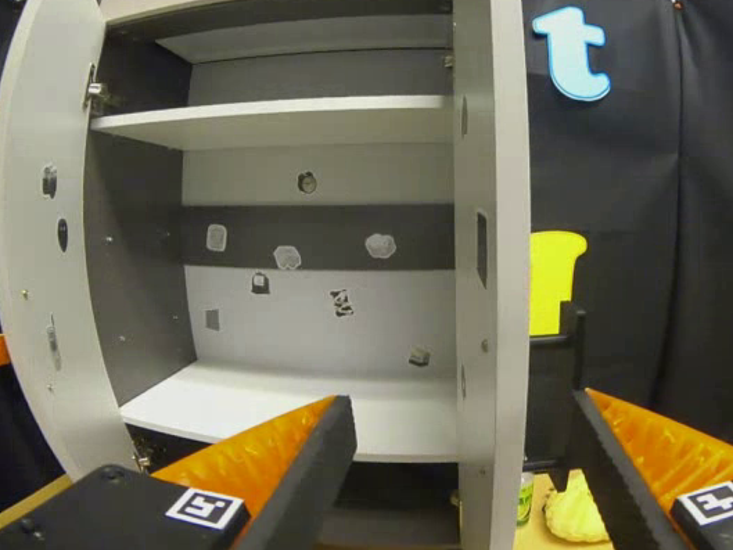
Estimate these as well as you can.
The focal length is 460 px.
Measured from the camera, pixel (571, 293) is 0.921 meters away.
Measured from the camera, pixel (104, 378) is 0.464 meters away.
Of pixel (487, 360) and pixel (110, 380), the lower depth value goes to pixel (487, 360).
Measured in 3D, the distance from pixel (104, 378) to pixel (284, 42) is 0.584 meters.
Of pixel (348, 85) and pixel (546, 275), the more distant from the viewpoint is pixel (546, 275).
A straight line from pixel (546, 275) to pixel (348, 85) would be 0.609 meters long.
